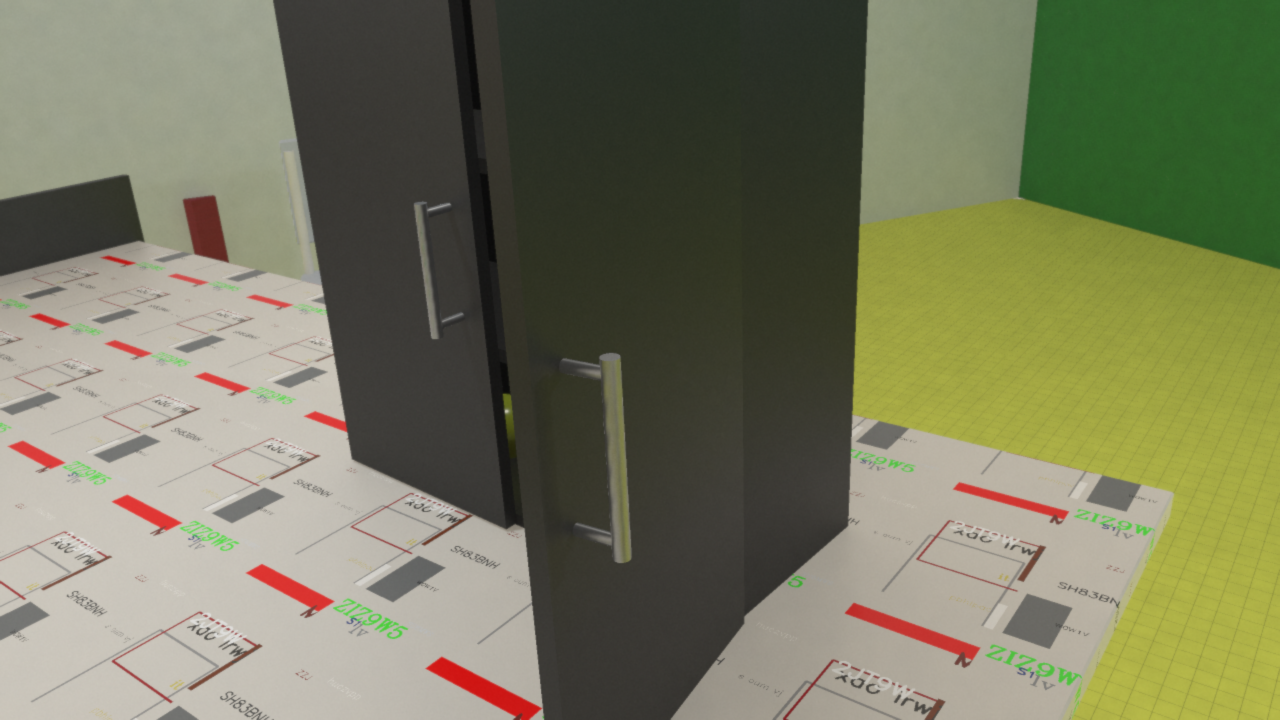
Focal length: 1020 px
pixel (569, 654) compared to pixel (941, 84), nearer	pixel (569, 654)
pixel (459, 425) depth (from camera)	98.7 centimeters
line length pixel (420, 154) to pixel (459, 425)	26.1 centimeters
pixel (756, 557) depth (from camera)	84.8 centimeters
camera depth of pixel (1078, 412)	296.8 centimeters
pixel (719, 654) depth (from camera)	80.3 centimeters
